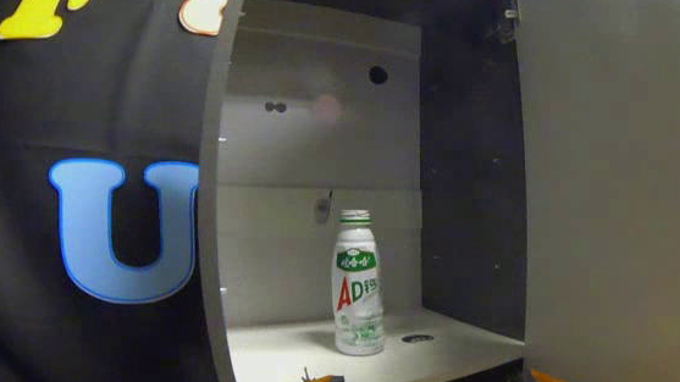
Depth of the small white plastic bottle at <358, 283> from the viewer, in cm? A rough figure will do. 46 cm
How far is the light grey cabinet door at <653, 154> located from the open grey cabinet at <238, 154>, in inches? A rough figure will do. 22 in
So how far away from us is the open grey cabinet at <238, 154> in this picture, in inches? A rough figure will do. 24 in
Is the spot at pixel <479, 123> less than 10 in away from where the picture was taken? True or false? false
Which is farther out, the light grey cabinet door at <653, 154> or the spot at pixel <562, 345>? the spot at pixel <562, 345>
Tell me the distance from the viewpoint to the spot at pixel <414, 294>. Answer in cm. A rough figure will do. 71 cm
